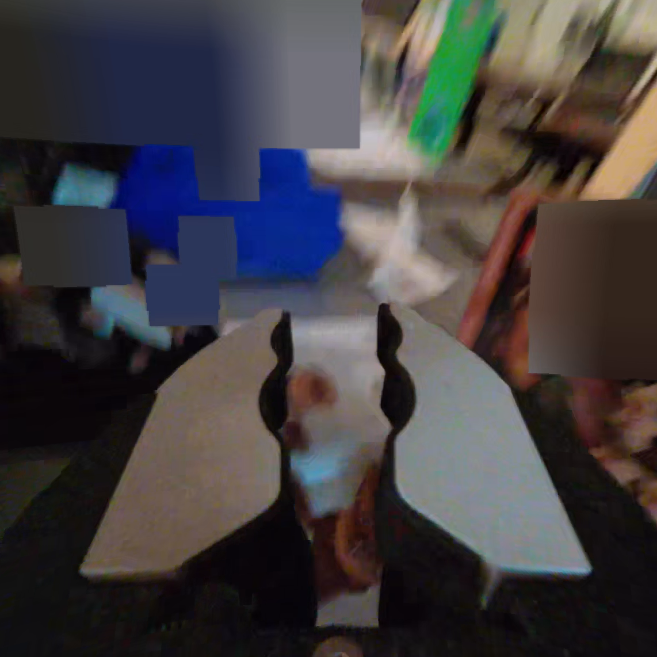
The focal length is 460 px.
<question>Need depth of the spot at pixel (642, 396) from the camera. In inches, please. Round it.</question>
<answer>10 inches</answer>
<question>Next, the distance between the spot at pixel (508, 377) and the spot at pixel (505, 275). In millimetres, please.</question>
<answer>77 millimetres</answer>
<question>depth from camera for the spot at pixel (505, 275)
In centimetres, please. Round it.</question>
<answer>35 centimetres</answer>
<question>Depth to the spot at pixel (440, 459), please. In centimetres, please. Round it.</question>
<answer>8 centimetres</answer>
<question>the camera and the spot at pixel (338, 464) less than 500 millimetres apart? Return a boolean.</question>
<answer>true</answer>
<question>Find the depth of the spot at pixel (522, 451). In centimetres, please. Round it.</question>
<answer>8 centimetres</answer>
